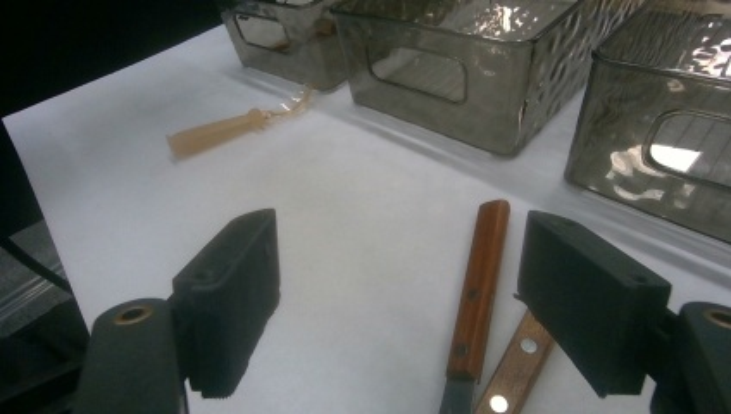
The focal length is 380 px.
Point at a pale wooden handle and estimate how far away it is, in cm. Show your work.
Location: (199, 138)
Edge pixels: (171, 148), (265, 117)
Size in the image = √((265 - 171)² + (148 - 117)²) = 99 px
Physical size ≈ 8.0 cm
Depth = focal length · physical size / size in the image = 380 · 8.0 / 99 = 30.7 cm
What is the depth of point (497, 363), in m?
0.16
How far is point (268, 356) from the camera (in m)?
0.18
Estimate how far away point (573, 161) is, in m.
0.21
